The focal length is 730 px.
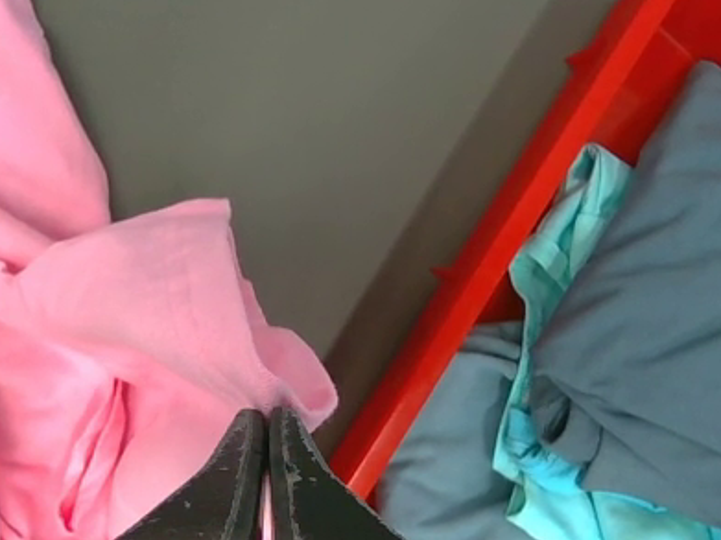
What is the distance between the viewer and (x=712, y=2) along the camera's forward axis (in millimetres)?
425

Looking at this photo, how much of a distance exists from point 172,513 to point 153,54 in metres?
0.33

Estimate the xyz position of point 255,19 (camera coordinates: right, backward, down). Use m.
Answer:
(-0.057, -0.390, -0.133)

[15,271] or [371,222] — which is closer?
[15,271]

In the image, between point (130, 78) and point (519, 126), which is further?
point (519, 126)

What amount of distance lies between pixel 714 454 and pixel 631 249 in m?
0.12

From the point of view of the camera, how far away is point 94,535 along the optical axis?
35.1 cm

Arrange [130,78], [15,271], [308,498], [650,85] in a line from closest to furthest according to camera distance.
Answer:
[308,498], [15,271], [130,78], [650,85]

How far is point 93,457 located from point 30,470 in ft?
0.11

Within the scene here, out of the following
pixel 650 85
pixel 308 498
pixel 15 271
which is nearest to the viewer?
pixel 308 498

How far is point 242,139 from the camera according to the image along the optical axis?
39.0 cm

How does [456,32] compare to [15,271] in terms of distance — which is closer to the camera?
[15,271]

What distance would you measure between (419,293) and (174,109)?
17.1 centimetres

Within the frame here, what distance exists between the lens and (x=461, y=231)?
432 mm

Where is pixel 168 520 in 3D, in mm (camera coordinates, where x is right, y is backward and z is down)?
(-23, -83, 30)

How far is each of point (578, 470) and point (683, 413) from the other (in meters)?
0.06

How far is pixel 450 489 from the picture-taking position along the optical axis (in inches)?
15.93

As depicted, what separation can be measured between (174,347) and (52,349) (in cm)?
13.6

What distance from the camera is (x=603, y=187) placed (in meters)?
0.43

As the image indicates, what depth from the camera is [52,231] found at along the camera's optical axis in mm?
359

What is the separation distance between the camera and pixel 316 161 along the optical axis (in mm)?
403

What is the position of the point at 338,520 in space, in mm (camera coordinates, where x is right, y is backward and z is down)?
(-3, -86, 30)

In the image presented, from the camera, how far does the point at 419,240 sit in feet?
1.39
